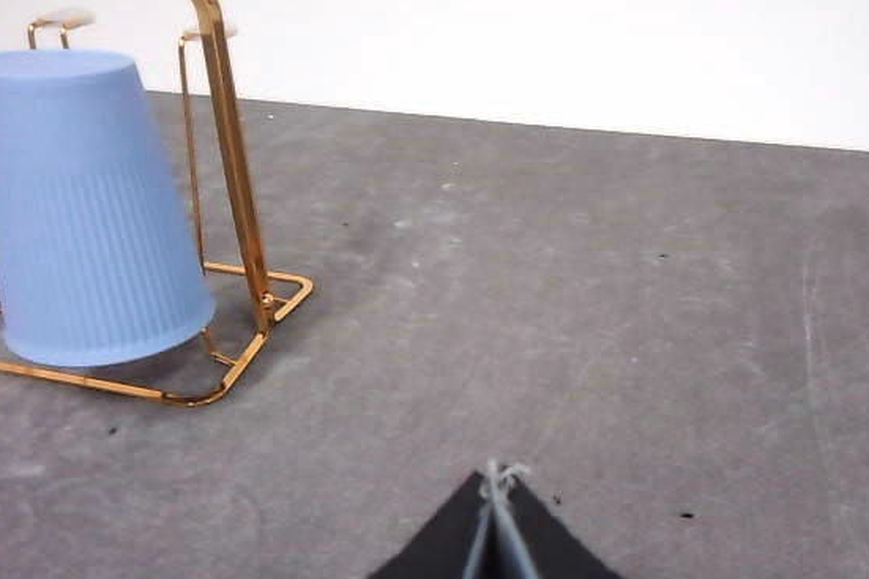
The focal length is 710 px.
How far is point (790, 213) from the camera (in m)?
0.557
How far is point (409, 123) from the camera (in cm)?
70.6
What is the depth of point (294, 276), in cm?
43.2
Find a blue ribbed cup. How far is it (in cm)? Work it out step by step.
Pixel: (100, 280)
Edges: (62, 50), (116, 361)
Size in the image = √((116 − 62)² + (361 − 50)²) = 316 px
Actual size ≈ 11.8 cm
Depth = focal length × actual size / size in the image = 710 × 11.8 / 316 = 26.5 cm
